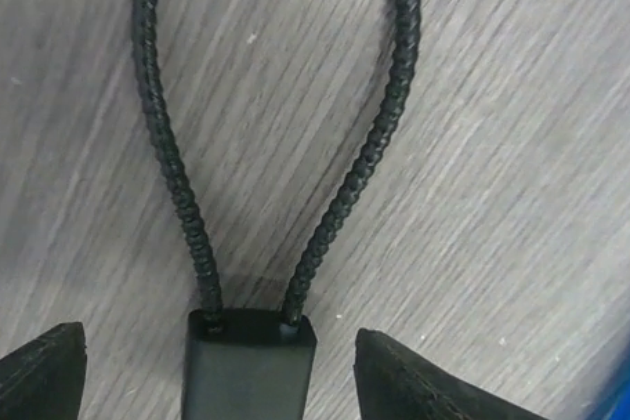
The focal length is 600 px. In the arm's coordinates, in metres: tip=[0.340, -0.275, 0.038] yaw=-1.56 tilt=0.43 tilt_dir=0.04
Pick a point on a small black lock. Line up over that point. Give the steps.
Small black lock: at (250, 357)
Where the gripper would land: (215, 326)
Error right in the image ≈ 0.009 m
Error up in the image ≈ -0.006 m
Image right, in the arm's axes = (cos(yaw), sin(yaw)) = (cos(-1.56), sin(-1.56)) = (0.011, -1.000)
Image up, in the arm's axes = (-sin(yaw), cos(yaw)) = (1.000, 0.011)
Move = error right * image right + error up * image up = 0.009 * (0.011, -1.000) + (-0.006) * (1.000, 0.011) = (-0.006, -0.009) m
Goal = tip + move = (0.340, -0.275) + (-0.006, -0.009) = (0.334, -0.284) m
Distance to move = sqrt((-0.006)^2 + (-0.009)^2) = 0.011 m
Lined up before the move (within 0.02 m)? 0.011 < 0.02, so yes
